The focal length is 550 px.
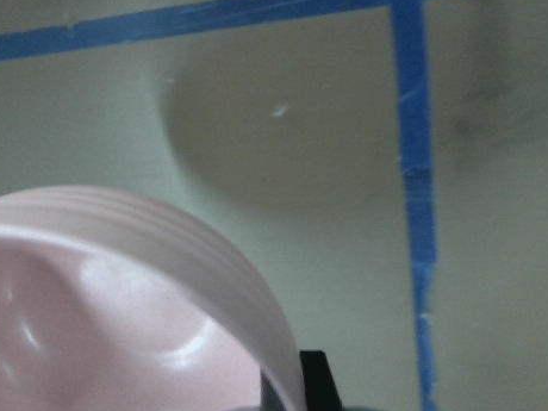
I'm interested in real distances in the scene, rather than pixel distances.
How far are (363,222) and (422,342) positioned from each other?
0.197ft

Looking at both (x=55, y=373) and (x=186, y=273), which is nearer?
(x=186, y=273)

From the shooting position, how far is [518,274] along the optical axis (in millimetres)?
203

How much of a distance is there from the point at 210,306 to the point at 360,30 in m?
0.106

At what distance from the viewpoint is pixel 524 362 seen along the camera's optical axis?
222 mm

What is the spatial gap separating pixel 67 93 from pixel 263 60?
0.081m

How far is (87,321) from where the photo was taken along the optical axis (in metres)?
0.183

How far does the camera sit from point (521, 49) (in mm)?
166

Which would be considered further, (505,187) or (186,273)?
(505,187)

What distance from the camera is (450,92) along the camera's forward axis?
17.7 centimetres

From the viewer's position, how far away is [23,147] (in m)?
0.228

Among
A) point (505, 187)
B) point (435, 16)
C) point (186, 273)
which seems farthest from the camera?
point (505, 187)

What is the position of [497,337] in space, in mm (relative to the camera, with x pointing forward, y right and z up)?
(219, 86, -51)

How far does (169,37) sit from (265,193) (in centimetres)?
6.7

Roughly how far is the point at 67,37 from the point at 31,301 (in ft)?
0.314

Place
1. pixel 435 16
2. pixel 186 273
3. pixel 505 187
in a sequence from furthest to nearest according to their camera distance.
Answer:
pixel 505 187, pixel 435 16, pixel 186 273

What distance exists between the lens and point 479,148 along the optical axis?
18.3 cm

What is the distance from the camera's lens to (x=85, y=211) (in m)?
0.114

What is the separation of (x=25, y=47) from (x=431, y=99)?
5.88 inches

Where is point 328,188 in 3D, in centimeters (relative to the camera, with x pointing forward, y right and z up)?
(20.4, 2.0, 0.6)

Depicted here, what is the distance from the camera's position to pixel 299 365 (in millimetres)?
140

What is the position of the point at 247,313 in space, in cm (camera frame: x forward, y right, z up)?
(11.8, -0.6, -2.3)

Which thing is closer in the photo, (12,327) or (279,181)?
(12,327)
